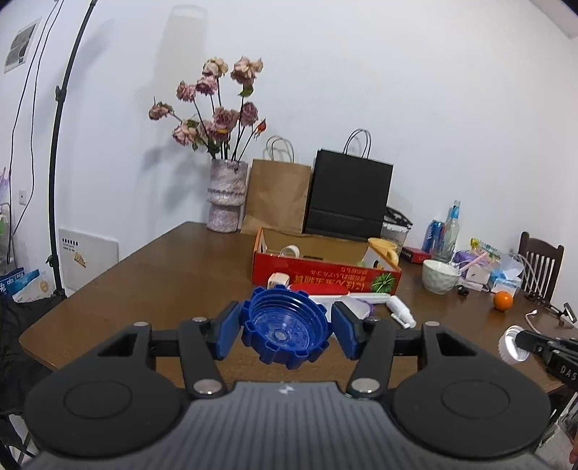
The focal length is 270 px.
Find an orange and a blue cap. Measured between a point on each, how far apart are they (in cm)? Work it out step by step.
Orange: pixel (502, 299), depth ≈ 57.7 cm
Blue cap: pixel (285, 327), depth ≈ 14.7 cm
Difference across the image ≈ 63.0 cm
Depth difference = 57.7 - 14.7 = 43.0 cm
Total distance = √(difference across the image² + depth difference²) = √(63.0² + 43.0²) = 76.3 cm
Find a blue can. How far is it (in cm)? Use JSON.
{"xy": [434, 234], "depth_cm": 95.4}
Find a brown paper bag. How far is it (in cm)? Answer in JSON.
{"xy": [277, 189], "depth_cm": 91.3}
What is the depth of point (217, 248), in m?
0.734
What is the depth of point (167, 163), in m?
0.954
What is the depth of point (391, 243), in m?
0.833
